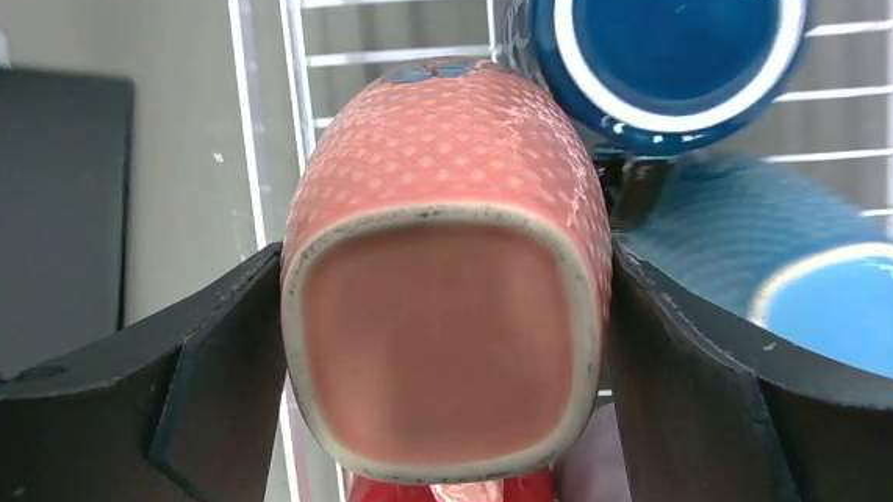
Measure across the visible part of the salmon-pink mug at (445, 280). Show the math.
Actual size ≈ 9.1 cm
Opposite edges: (445, 60), (445, 482)
Size in pixels = 482 - 60 = 422 px
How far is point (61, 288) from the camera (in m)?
0.32
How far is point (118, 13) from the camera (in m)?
0.31
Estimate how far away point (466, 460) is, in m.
0.11
